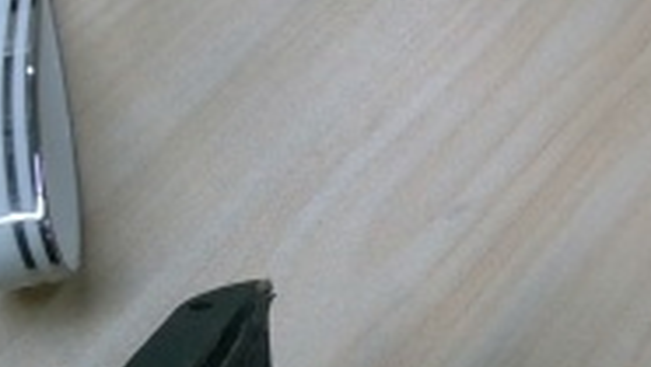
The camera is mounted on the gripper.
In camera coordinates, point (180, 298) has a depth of 134 mm.
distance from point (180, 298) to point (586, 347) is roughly 71 mm
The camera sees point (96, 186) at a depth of 144 mm.
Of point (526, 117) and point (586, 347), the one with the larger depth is point (526, 117).
